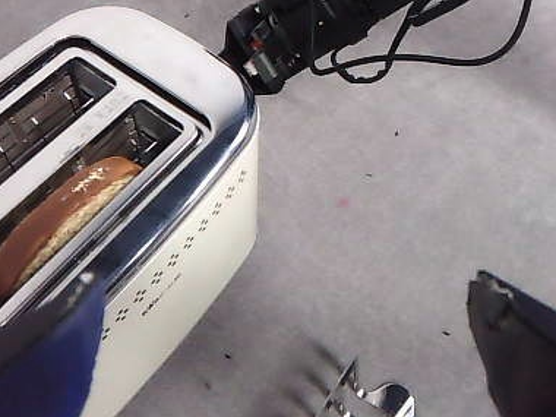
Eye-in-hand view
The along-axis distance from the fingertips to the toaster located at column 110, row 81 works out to 27.8 cm.
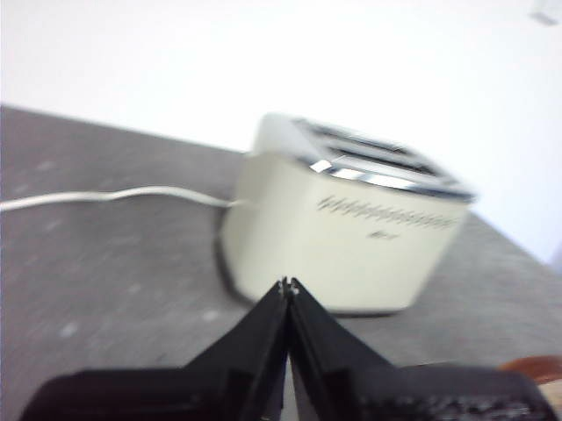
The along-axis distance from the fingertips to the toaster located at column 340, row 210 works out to 23.2 cm.
